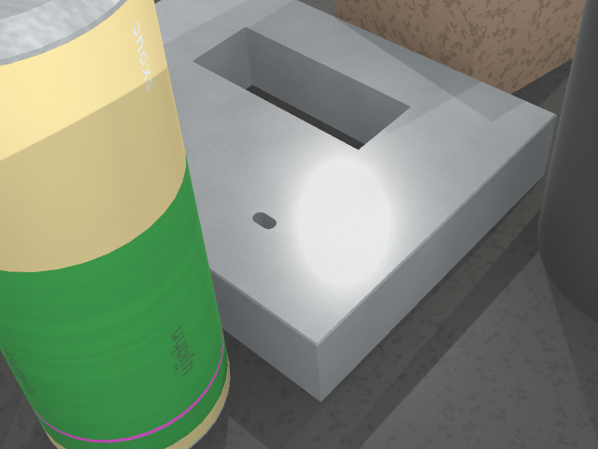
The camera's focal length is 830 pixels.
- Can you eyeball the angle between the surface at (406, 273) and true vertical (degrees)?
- About 0°
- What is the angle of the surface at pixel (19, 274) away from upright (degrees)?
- About 0°
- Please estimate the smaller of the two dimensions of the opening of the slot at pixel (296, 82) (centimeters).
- About 2.7 centimetres
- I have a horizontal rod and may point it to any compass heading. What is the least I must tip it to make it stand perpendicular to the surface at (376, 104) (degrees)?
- About 0°
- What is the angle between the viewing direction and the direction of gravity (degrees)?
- About 44°
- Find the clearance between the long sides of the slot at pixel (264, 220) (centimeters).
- About 0.4 centimetres
